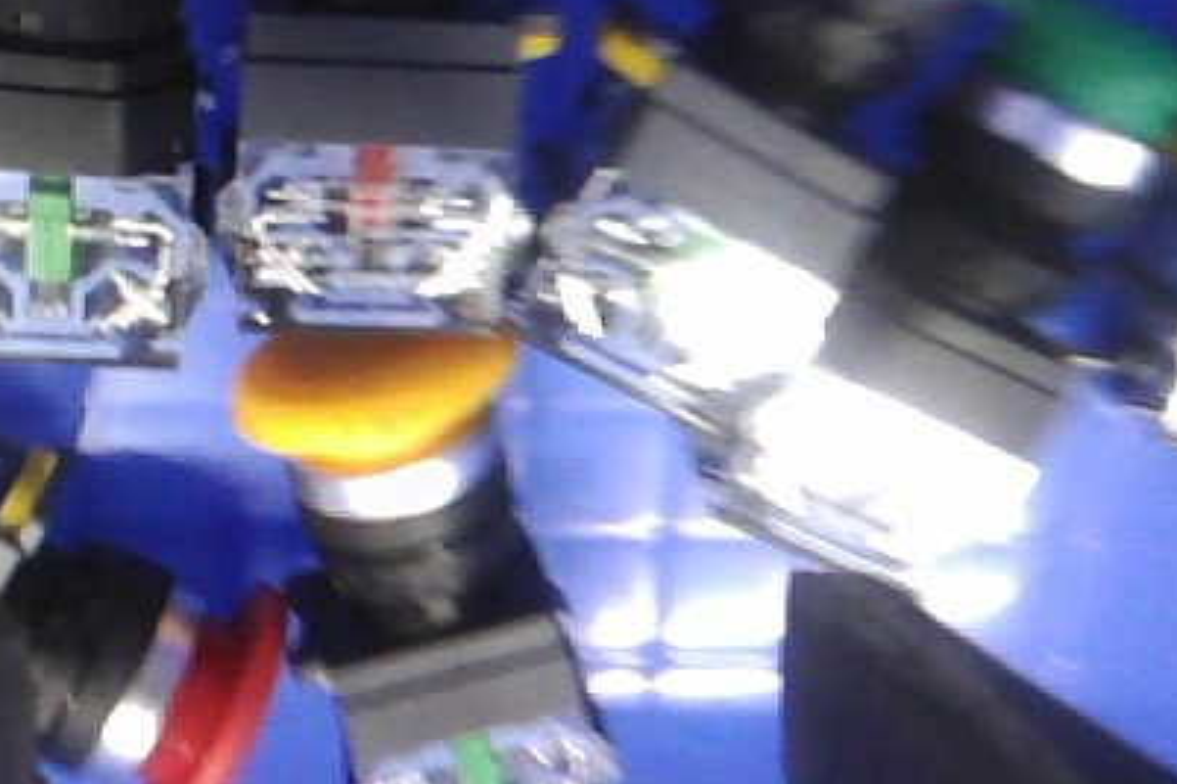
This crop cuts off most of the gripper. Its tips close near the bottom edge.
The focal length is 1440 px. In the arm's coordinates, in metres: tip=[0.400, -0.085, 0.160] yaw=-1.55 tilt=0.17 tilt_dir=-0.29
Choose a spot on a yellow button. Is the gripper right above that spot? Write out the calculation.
Yellow button: pixel (371, 392)
Where the gripper would land: (358, 521)
Offset right in the picture ≈ 0.000 m
Offset up in the picture ≈ 0.018 m
Picture right, in the arm's axes = (cos(yaw), sin(yaw)) = (cos(-1.55), sin(-1.55)) = (0.021, -1.000)
Picture up, in the arm's axes = (-sin(yaw), cos(yaw)) = (1.000, 0.021)
Move = offset right × picture right + offset up × picture up = 0.000 × (0.021, -1.000) + 0.018 × (1.000, 0.021) = (0.018, 0.000) m
New position = tip + move = (0.400, -0.085) + (0.018, 0.000) = (0.418, -0.085) m
Length of the move = √(0.018² + 0.000²) = 0.018 m
Lined up (within 0.02 m)? 0.018 < 0.02, so yes
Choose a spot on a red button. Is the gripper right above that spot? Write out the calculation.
Red button: pixel (215, 720)
Where the gripper would land: (358, 521)
Offset right in the picture ≈ -0.018 m
Offset up in the picture ≈ -0.028 m
Picture right, in the arm's axes = (cos(yaw), sin(yaw)) = (cos(-1.55), sin(-1.55)) = (0.021, -1.000)
Picture up, in the arm's axes = (-sin(yaw), cos(yaw)) = (1.000, 0.021)
Move = offset right × picture right + offset up × picture up = -0.018 × (0.021, -1.000) + (-0.028) × (1.000, 0.021) = (-0.028, 0.017) m
New position = tip + move = (0.400, -0.085) + (-0.028, 0.017) = (0.372, -0.068) m
Length of the move = √((-0.028)² + 0.017²) = 0.033 m
Lined up (within 0.02 m)? 0.033 ≥ 0.02, so no
